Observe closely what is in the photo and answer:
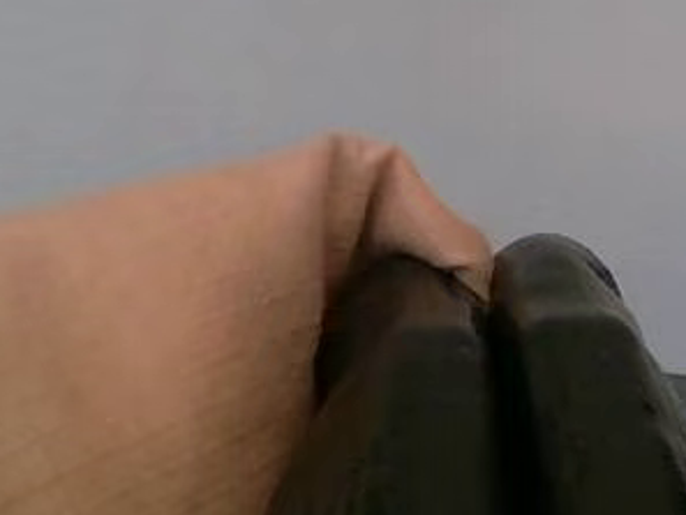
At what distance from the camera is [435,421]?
0.210ft

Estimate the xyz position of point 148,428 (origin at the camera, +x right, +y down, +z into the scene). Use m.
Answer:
(-0.014, 0.013, 0.072)

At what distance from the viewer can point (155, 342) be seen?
0.074m

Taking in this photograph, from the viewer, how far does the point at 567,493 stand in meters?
0.061

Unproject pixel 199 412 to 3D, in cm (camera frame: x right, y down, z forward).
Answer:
(-1.1, 1.2, 7.2)

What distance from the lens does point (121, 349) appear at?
7.4 cm

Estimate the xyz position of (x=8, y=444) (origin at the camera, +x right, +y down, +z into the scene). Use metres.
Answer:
(-0.024, 0.014, 0.071)

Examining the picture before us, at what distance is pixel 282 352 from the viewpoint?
3.01 inches

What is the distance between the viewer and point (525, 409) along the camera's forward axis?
6.7 centimetres

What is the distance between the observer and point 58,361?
7.4 cm

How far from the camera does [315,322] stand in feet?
0.260

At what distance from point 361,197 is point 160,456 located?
1.12 inches

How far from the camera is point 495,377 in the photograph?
0.233ft
